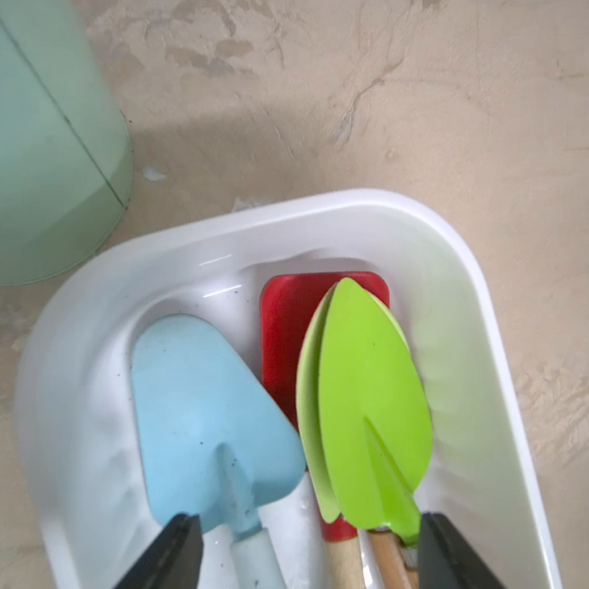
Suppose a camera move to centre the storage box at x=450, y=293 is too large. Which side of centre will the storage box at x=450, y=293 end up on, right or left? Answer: left
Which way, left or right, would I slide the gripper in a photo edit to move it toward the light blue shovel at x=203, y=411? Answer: left
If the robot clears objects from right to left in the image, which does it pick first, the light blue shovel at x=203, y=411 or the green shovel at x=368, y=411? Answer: the green shovel
